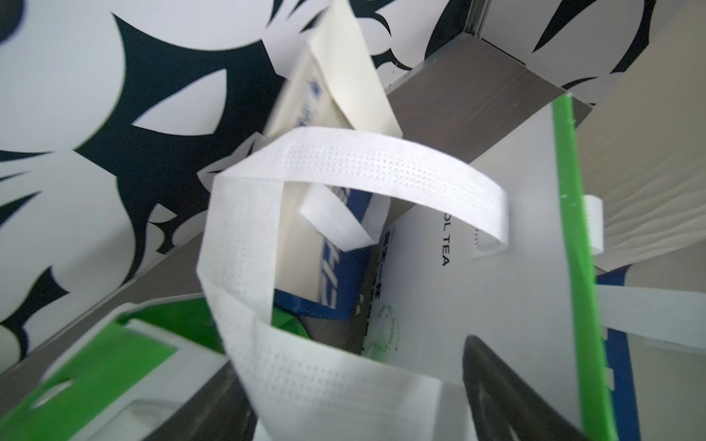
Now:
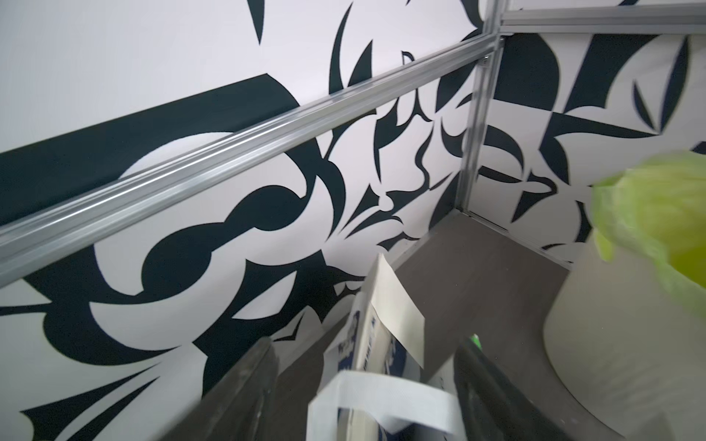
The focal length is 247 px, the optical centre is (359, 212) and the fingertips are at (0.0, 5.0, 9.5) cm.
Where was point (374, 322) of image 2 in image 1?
[318, 91]
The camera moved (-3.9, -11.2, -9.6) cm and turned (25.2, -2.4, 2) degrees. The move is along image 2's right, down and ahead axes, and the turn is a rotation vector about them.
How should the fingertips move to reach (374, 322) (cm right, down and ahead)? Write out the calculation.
Same point in image 1: (318, 91)
Lens distortion: small, but non-square pixels can throw off triangulation
Depth ~ 26.4 cm
Right of the camera ~ 1.6 cm
Down from the camera ~ 11.1 cm
From the fingertips = (right, down, depth) - fingertips = (1.6, 11.1, 26.4) - (0.0, 5.0, 9.5) = (1.6, 6.1, 16.9) cm
Would the fingertips close on that exact spot? no
